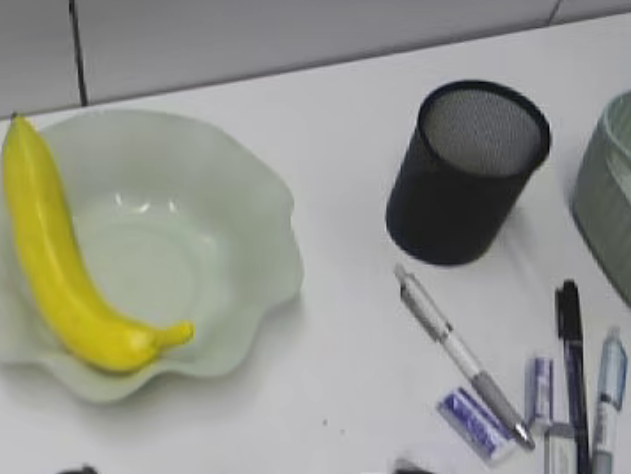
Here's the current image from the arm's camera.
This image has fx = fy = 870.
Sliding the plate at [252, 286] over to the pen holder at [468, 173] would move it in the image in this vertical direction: up.
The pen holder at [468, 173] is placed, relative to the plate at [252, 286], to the right in this shot.
